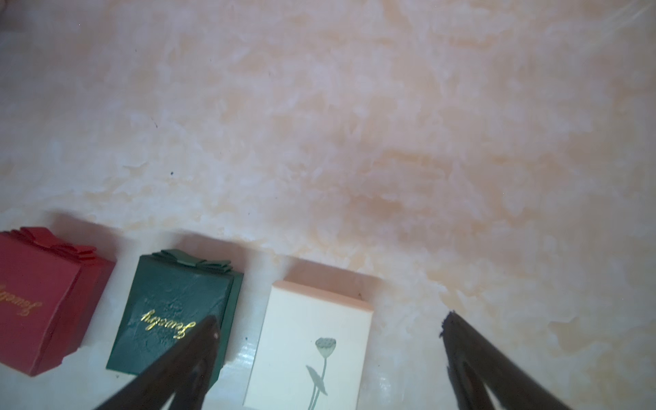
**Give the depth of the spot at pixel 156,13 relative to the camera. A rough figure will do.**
11 in

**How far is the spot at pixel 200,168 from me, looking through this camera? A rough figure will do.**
10 in

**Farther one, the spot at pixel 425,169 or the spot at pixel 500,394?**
the spot at pixel 425,169

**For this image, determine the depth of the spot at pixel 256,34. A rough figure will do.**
11 in

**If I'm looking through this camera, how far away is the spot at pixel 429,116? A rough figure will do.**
10 in

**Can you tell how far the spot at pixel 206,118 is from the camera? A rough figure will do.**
10 in

